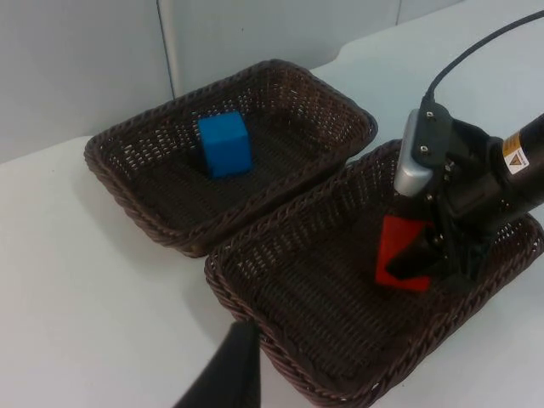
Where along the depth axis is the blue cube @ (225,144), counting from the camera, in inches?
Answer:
22.5 inches
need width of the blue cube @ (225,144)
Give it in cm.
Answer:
5.1 centimeters
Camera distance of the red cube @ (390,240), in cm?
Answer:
49.1 centimeters
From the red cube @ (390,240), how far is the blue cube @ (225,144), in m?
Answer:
0.208 meters
